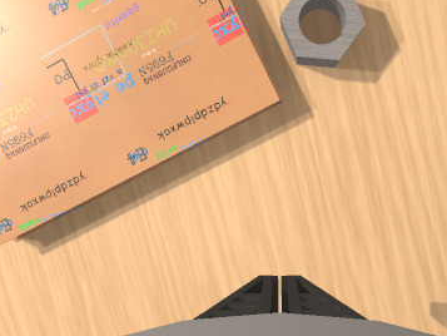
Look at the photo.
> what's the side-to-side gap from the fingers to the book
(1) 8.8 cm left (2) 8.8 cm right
(1) 8.8 cm left
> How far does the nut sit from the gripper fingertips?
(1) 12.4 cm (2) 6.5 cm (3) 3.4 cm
(1) 12.4 cm
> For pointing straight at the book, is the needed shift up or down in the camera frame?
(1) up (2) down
(1) up
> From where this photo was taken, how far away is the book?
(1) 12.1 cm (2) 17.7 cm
(2) 17.7 cm
